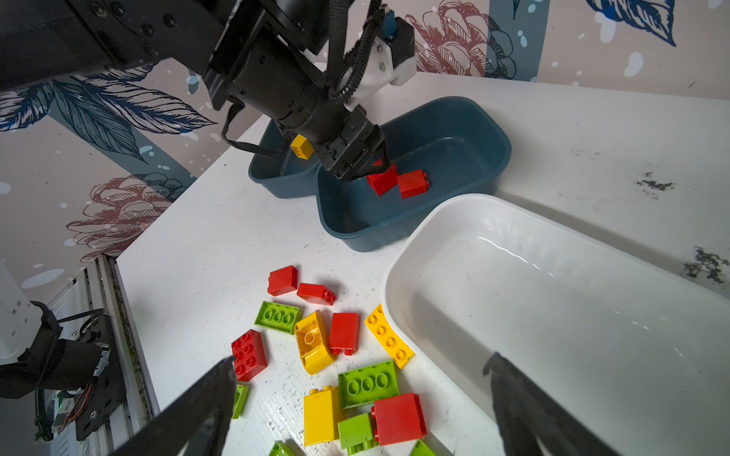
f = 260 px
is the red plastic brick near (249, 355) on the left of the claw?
Yes.
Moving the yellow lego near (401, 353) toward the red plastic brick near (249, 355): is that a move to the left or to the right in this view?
Left.
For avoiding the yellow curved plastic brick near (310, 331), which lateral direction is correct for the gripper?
Right.
